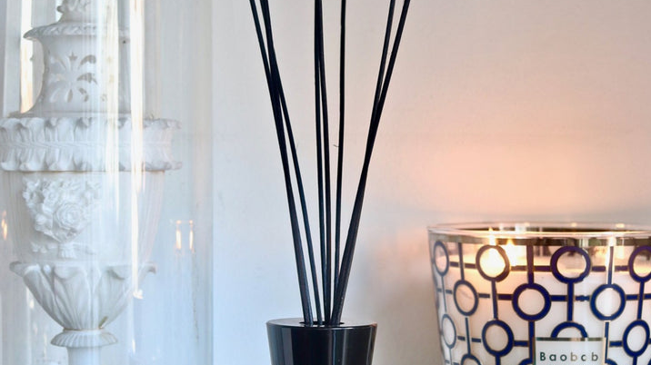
Question: I'd like the distance from the camera to the glass cloche at (79, 231). Give it in millimeters. Roughly is fine. Digits only.
Answer: 987

